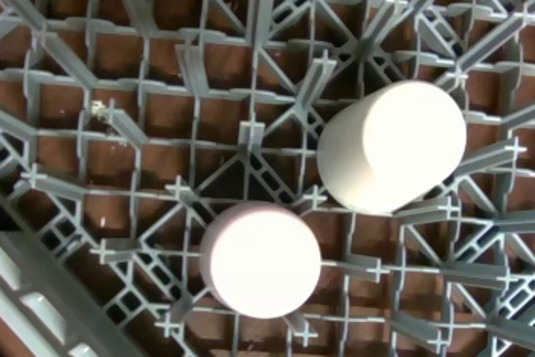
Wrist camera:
If this image were split down the middle into two tiles, which tile would hold the white cup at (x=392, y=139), right or left?
Answer: right
Want the white cup closer to the image centre? Push it from which side, right or left?
Answer: right
